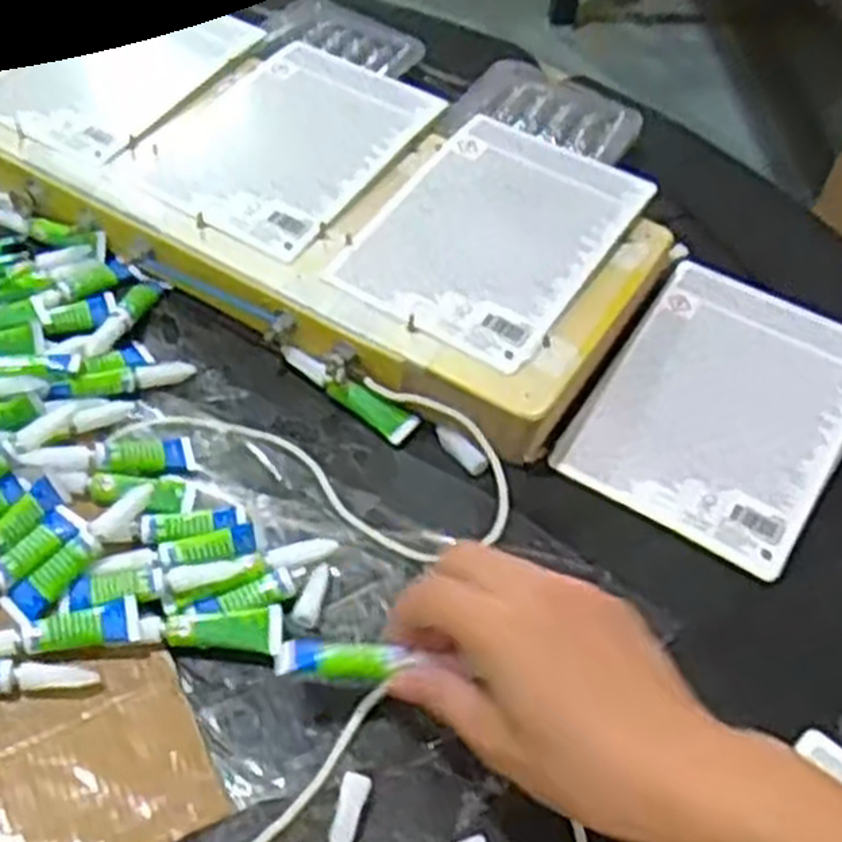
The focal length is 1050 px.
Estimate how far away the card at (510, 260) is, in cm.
57.3
